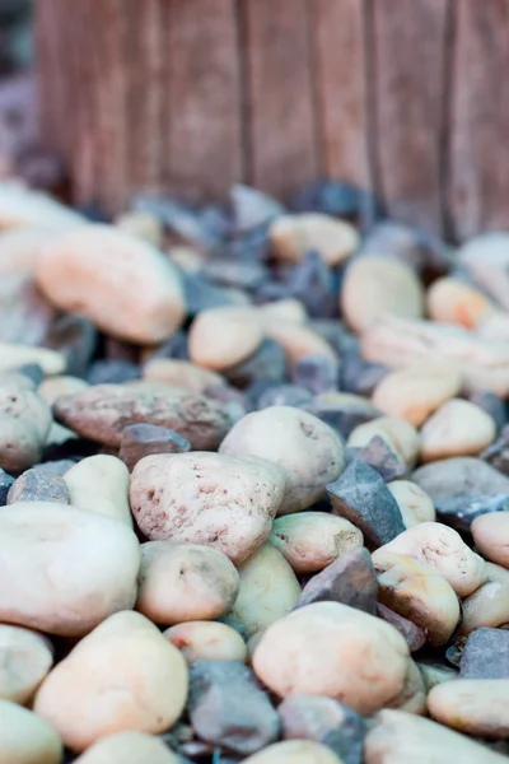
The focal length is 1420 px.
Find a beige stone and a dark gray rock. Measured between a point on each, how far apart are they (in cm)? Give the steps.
Beige stone: at (334, 656), depth ≈ 36.9 cm
Dark gray rock: at (230, 707), depth ≈ 35.7 cm
Gap in the image plane ≈ 2.9 cm
Depth gap = 36.9 − 35.7 = 1.2 cm
Straight-line distance = √(gap in the image plane² + depth gap²) = √(2.9² + 1.2²) = 3.1 cm
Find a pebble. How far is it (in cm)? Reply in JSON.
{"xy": [141, 409], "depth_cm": 50.0}
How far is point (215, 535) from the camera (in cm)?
42.1
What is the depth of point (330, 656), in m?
0.369
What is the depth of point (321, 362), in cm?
62.4
